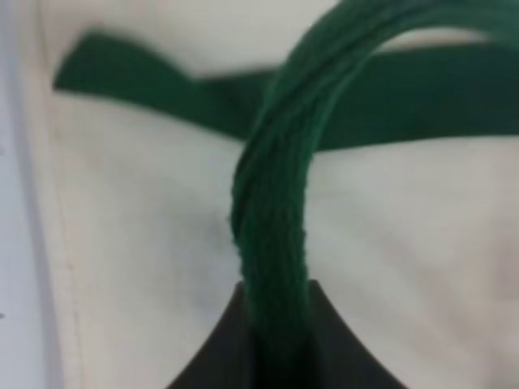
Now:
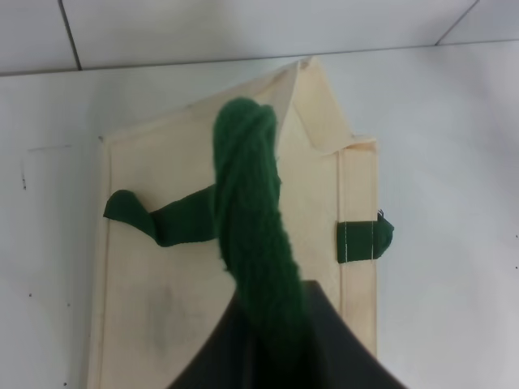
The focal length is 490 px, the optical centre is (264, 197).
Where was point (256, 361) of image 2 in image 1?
on the gripper
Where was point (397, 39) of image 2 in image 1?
out of view
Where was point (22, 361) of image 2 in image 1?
[2, 264]
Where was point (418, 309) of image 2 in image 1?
out of view
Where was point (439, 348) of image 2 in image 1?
out of view
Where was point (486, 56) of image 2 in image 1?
out of view
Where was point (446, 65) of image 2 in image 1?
out of view
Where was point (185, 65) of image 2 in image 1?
out of view
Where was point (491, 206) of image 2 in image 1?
out of view
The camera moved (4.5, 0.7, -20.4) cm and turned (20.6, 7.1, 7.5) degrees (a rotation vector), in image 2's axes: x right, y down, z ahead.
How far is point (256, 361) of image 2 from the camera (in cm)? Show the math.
In image 1: it moves with the camera, so can't triangulate
Depth by eye: about 9.5 cm
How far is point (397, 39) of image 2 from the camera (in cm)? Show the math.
In image 1: out of view, so can't triangulate
Depth by eye: about 53.7 cm
